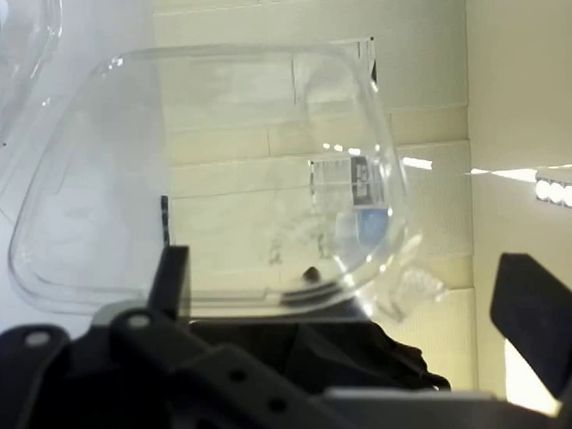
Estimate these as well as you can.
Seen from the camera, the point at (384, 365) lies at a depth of 69.6 cm.
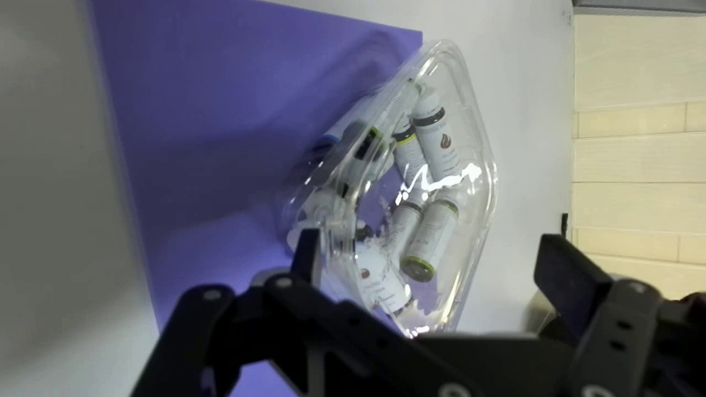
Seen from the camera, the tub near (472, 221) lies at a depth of 32.2 cm.
